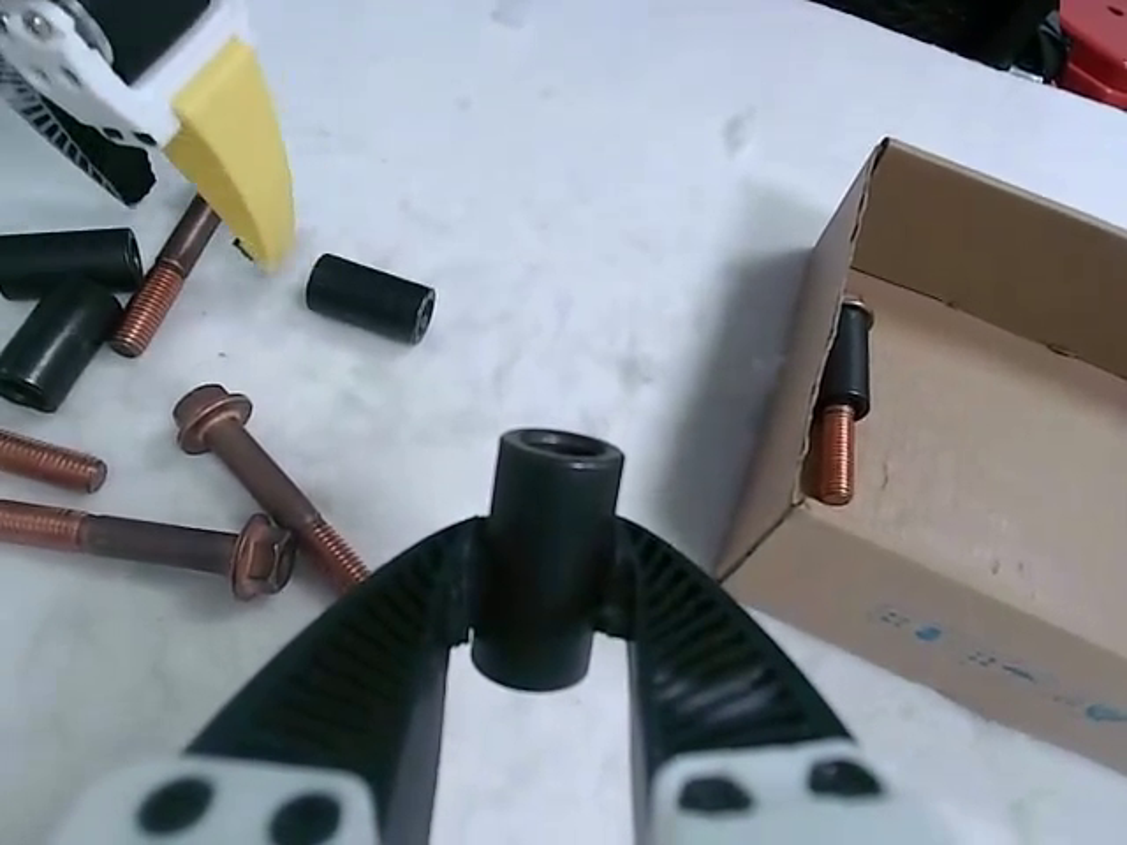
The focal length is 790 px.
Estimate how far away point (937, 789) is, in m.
0.195
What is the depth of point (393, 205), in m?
0.265
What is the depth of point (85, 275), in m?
0.216
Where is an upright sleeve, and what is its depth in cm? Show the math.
Position in the image: (555, 484)
Edges: (472, 550), (622, 571)
Size in the image = sqrt((622 - 472)^2 + (571 - 550)^2) = 151 px
Real size ≈ 2.3 cm
Depth = focal length * real size / size in the image = 790 * 2.3 / 151 = 12.0 cm
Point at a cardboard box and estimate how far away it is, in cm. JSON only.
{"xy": [934, 617], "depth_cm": 18.3}
